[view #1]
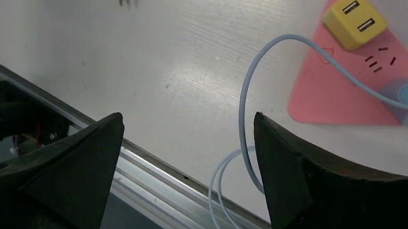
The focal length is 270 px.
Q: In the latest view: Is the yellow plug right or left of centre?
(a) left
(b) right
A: (b) right
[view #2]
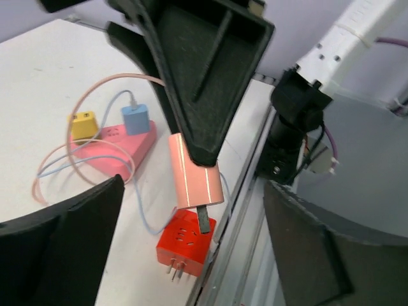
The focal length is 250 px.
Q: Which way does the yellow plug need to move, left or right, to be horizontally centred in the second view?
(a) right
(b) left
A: (a) right
